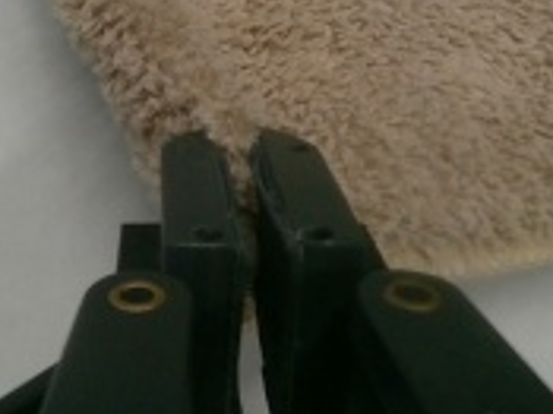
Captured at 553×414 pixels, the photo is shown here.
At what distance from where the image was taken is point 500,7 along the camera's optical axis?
149 millimetres

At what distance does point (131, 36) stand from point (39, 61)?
3.2cm

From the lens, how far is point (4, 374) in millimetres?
115

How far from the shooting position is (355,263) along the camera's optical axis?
77 millimetres

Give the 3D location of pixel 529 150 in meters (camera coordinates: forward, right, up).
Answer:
(0.129, 0.044, 0.010)

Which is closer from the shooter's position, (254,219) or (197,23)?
(254,219)

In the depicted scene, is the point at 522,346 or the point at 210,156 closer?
the point at 210,156

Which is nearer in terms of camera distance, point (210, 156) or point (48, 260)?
point (210, 156)

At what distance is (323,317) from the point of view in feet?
0.256

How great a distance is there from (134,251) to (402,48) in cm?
7.6

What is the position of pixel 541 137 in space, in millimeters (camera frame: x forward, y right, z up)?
(132, 47, 13)

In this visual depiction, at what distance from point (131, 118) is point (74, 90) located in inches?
1.26

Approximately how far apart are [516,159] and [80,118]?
0.082 metres

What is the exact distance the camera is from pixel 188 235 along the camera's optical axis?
7.6 centimetres

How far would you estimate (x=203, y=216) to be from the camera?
0.263ft

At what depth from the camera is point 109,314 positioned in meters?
0.067

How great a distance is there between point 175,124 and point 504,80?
0.218 ft

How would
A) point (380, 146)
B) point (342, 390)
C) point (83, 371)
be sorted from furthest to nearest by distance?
point (380, 146) → point (342, 390) → point (83, 371)

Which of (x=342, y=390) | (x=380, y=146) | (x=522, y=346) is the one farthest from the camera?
(x=522, y=346)

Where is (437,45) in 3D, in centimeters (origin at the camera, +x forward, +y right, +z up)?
(13.9, 3.1, 3.2)

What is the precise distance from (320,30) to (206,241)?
72 mm

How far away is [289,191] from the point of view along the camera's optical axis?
8.4cm

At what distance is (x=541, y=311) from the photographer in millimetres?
152
